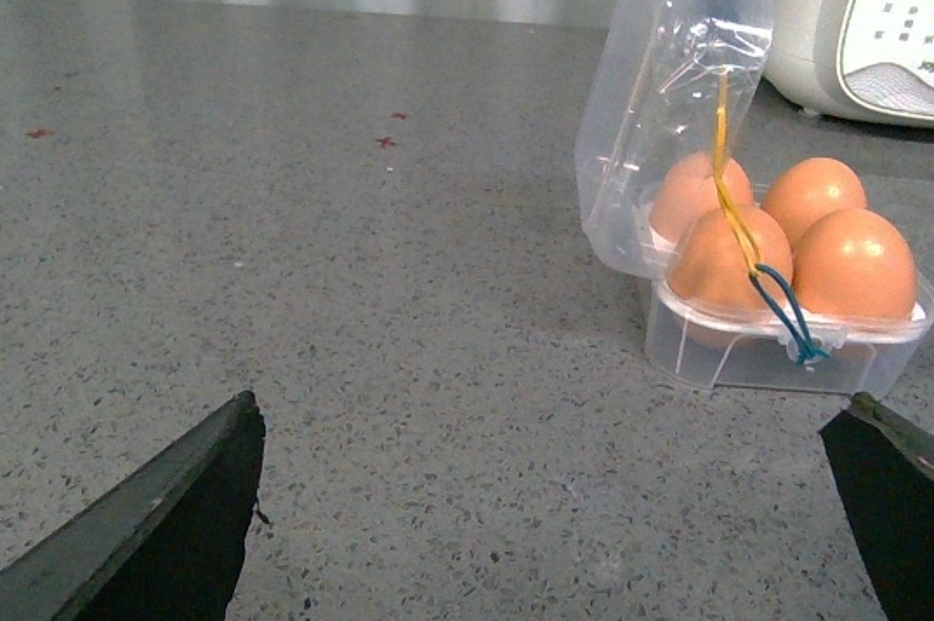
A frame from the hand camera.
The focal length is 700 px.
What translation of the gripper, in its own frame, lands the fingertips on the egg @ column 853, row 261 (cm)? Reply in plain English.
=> Shift 11.9 cm right, 4.6 cm down and 13.1 cm forward.
